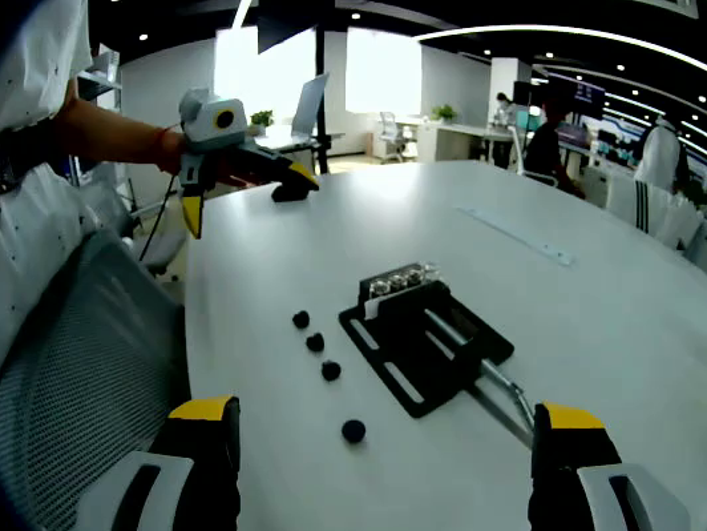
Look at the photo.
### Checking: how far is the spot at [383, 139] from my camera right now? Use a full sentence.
Looking through the camera, the spot at [383, 139] is about 4.36 metres away.

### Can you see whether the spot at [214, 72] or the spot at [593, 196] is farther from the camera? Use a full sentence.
Of the spot at [214, 72] and the spot at [593, 196], the one with the larger depth is the spot at [214, 72].

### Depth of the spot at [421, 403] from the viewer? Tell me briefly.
The scene depth at the spot at [421, 403] is 0.21 metres.

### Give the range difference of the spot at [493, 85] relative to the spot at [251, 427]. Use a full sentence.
Relative to the spot at [251, 427], the spot at [493, 85] is further back by 4.38 metres.

